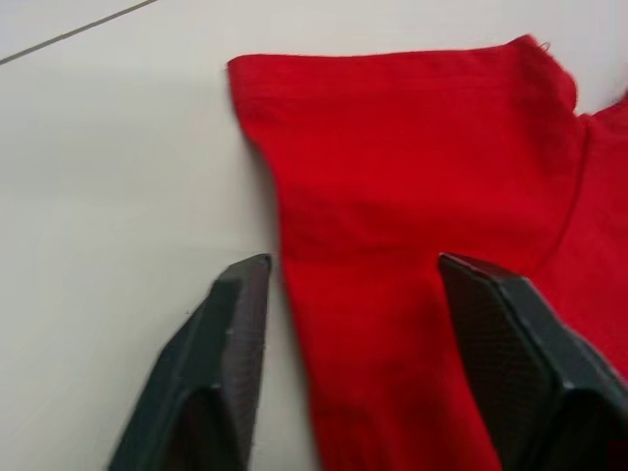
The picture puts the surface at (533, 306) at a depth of 6.6 cm.
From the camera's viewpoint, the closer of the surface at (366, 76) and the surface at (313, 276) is the surface at (313, 276).
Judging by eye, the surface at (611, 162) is 12.5 cm from the camera.
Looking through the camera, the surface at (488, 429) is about 7.1 cm away.
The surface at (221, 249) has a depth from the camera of 10.5 cm.
